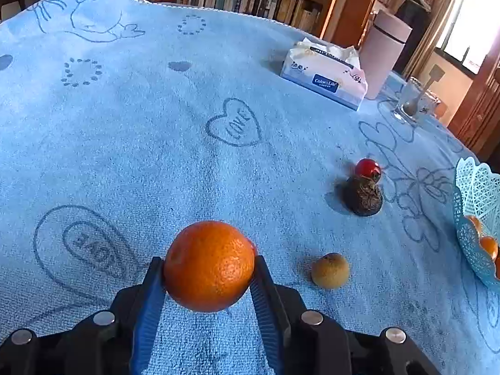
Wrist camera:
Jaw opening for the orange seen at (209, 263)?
About 3.4 centimetres.
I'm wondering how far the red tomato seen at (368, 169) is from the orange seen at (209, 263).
About 22.8 centimetres.
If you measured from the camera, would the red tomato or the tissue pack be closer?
The red tomato.
